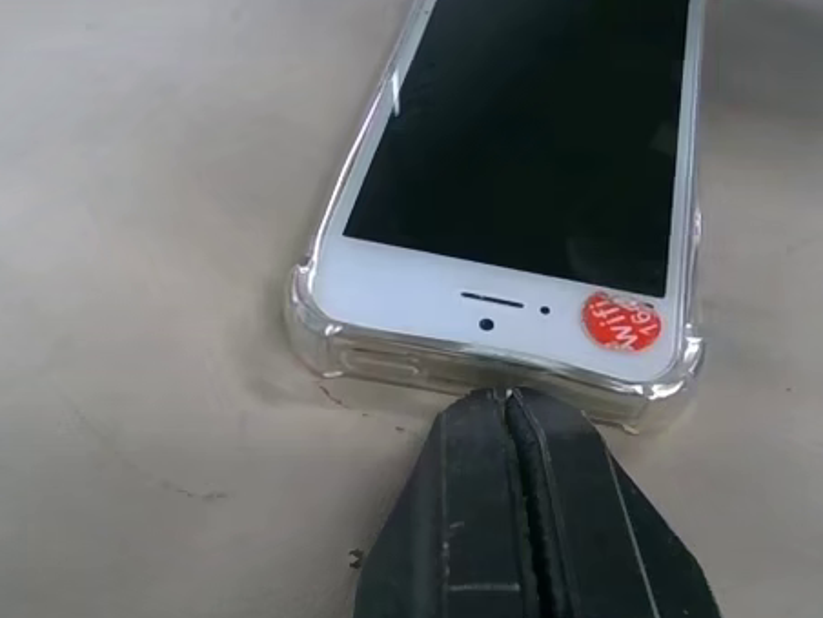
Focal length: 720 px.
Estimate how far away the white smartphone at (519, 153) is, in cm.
12.0
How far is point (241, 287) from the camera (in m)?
0.117
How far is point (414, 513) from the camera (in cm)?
6.9
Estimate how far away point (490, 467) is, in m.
0.072
